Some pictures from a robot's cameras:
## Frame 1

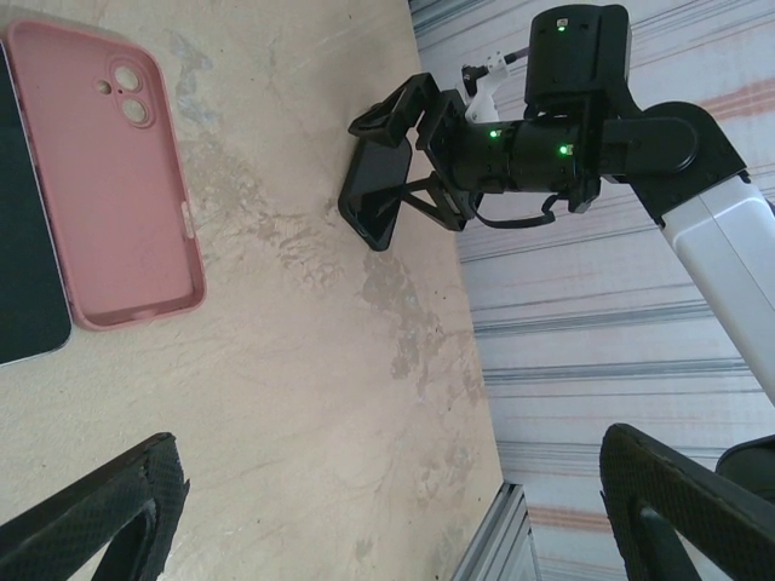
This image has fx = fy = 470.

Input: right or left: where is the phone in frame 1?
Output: left
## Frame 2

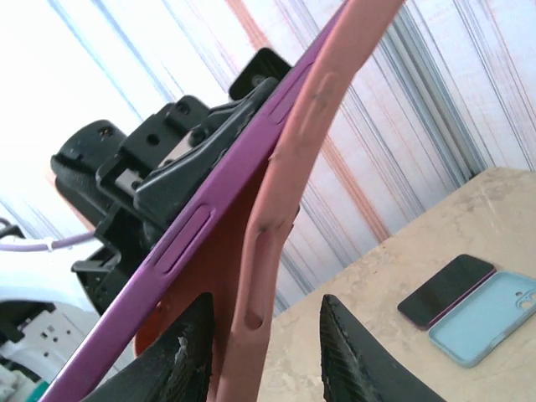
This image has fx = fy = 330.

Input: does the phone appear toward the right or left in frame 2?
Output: right
